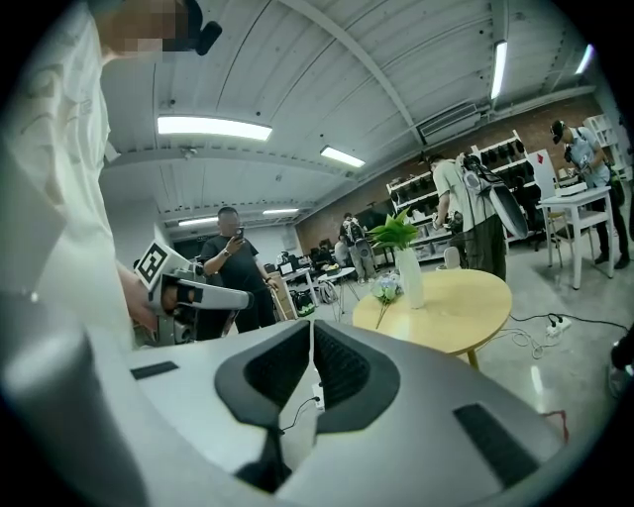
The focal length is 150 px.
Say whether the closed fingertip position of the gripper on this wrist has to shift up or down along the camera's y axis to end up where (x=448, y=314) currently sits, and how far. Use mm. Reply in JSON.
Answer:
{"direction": "down", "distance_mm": 142}

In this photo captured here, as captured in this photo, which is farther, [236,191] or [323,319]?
[236,191]

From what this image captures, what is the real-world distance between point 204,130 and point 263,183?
223.7cm

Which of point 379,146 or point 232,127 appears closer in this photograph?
point 232,127

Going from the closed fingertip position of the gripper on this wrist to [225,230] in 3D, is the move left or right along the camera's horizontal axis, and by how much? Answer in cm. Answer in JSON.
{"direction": "left", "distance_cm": 73.7}

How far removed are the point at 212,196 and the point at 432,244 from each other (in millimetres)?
4927

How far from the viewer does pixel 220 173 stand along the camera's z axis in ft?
7.63

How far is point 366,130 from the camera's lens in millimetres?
2289

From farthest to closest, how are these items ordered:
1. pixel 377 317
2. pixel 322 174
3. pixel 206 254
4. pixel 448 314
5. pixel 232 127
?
pixel 322 174
pixel 232 127
pixel 206 254
pixel 377 317
pixel 448 314

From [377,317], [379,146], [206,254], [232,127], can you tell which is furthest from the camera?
[379,146]

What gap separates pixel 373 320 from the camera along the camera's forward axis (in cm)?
48.1

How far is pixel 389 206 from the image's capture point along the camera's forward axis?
3421 millimetres

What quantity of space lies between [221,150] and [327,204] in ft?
12.43

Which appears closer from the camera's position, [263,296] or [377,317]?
[377,317]

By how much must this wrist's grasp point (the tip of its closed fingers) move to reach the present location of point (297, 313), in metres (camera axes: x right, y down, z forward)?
(-0.295, 1.083, 2.381)

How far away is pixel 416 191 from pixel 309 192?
3.08 m

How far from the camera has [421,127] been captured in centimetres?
205.5

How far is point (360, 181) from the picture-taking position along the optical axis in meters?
4.11

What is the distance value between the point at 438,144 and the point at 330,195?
3.46 metres

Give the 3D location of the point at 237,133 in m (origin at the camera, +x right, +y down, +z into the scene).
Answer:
(-0.827, -1.231, 1.253)

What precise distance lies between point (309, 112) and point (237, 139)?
110.0cm

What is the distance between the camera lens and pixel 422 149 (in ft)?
8.92

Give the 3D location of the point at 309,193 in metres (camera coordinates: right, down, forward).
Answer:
(-0.174, -1.797, 4.711)

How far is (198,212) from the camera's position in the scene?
3.12 meters

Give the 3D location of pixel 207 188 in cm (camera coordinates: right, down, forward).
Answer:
(-221.0, -123.6, 257.6)

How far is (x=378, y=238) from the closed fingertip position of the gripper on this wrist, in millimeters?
426

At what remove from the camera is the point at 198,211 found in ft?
10.25
